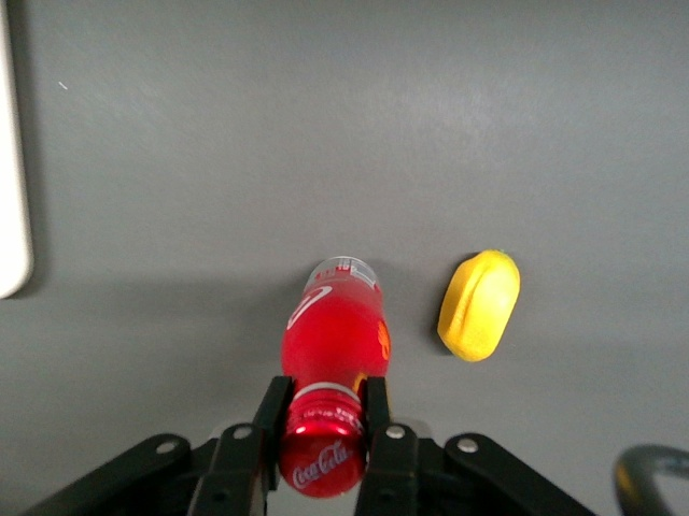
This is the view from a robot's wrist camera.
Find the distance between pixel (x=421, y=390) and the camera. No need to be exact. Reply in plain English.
I'd say 339 millimetres.

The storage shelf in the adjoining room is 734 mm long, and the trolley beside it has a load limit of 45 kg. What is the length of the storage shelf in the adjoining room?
The storage shelf in the adjoining room is 734 mm long.

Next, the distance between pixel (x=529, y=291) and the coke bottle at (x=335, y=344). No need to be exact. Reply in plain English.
I get 219 millimetres.

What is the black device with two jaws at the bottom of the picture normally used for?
It is normally used for grasping and holding objects.

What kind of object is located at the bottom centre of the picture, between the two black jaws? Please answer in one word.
Bottle

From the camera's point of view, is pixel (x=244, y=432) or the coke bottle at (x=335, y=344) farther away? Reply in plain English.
Looks like the coke bottle at (x=335, y=344).

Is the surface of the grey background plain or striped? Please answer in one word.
Plain

